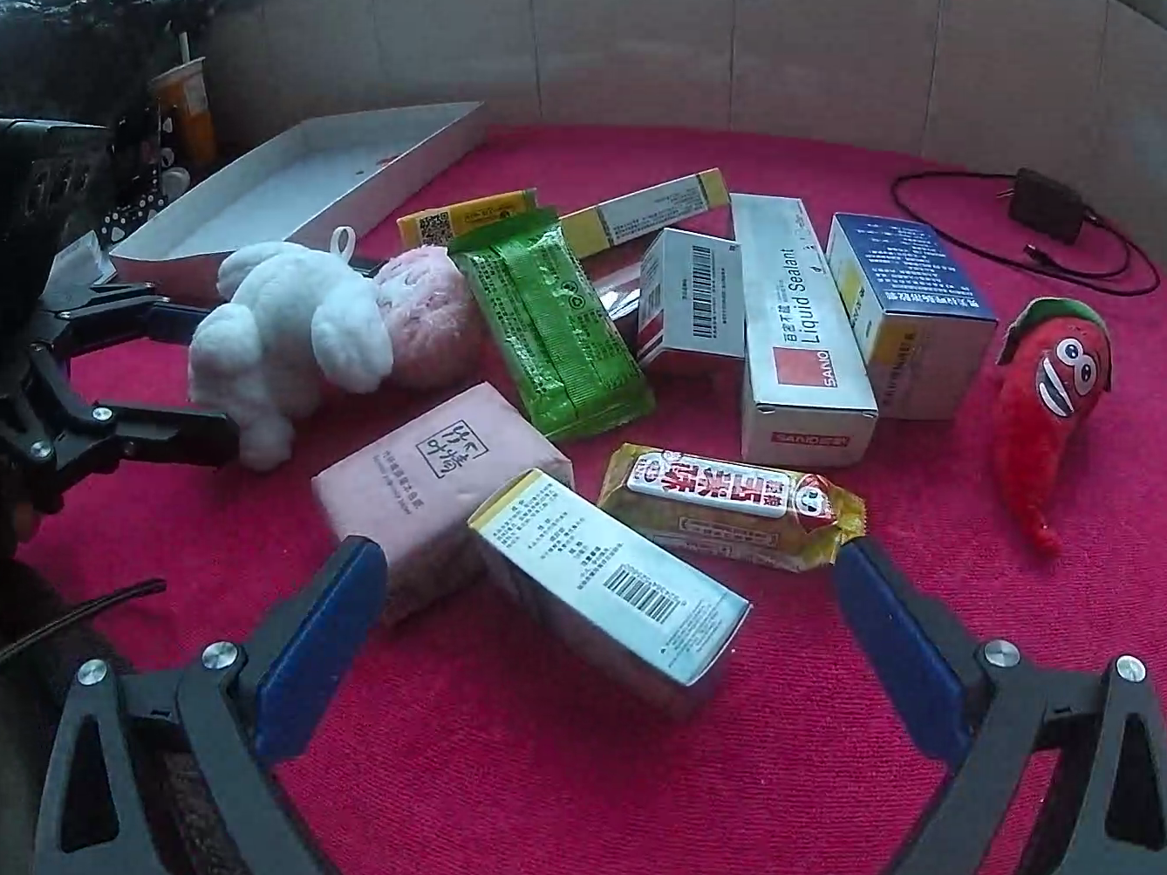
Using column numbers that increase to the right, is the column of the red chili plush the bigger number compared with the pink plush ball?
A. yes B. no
A

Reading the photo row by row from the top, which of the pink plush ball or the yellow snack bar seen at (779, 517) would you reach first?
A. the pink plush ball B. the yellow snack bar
A

